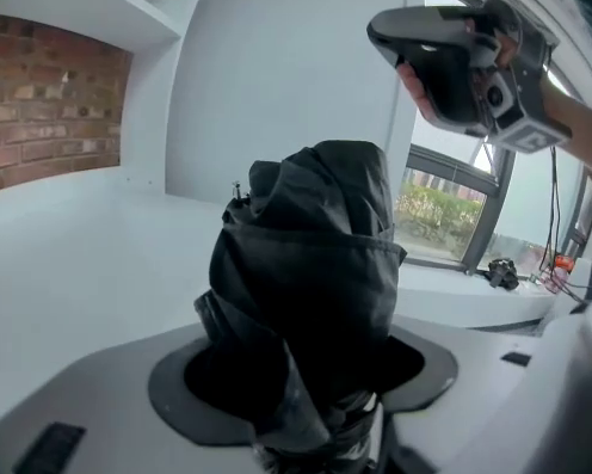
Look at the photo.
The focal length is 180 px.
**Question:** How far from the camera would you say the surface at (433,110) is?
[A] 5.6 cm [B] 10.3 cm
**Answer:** B

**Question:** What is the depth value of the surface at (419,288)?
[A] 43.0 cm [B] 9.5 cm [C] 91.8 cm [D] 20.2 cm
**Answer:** C

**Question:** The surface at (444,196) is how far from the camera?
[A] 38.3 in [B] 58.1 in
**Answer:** A

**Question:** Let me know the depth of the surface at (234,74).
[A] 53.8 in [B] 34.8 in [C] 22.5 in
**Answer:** C

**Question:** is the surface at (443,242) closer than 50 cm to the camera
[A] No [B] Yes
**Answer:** A

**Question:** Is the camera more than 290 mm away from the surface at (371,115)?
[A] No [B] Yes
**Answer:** B

